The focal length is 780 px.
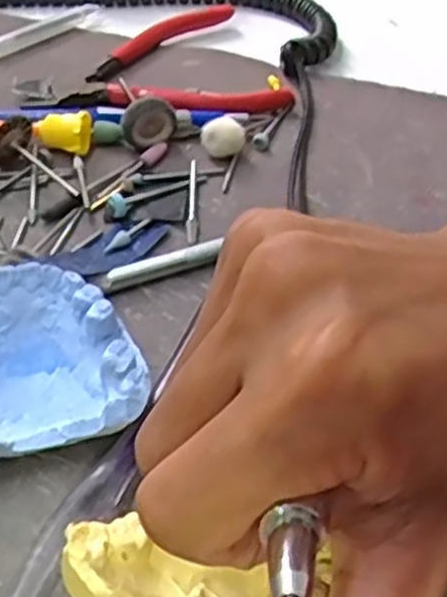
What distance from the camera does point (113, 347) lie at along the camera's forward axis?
237mm

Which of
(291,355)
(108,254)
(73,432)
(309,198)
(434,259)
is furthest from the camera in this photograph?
(309,198)

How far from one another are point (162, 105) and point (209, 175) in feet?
0.12

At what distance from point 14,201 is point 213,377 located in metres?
0.18

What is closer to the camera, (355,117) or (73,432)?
(73,432)

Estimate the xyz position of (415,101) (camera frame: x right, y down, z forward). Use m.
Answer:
(0.099, -0.100, 0.389)

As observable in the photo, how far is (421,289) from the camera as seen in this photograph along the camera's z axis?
6.79 inches

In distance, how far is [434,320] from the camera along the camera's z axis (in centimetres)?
16.6

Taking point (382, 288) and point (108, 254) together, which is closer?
point (382, 288)

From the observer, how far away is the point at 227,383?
0.17 metres

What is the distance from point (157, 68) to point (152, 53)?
0.043ft

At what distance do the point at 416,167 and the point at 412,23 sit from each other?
0.30 metres

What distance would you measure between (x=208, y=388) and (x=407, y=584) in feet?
0.18

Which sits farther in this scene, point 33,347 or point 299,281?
point 33,347

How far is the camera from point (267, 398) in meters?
0.15

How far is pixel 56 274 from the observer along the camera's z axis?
0.831 ft

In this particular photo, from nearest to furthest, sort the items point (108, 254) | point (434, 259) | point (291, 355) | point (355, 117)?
point (291, 355)
point (434, 259)
point (108, 254)
point (355, 117)

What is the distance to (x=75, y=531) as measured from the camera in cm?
20.1

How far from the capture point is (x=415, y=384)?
154mm

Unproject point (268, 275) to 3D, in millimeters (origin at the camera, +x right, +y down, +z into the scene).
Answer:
(9, -5, 160)

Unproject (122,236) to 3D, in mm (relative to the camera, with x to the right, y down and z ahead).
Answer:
(-38, -24, 299)

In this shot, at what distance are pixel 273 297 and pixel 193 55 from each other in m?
0.27

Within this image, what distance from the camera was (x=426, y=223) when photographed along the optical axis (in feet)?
1.08
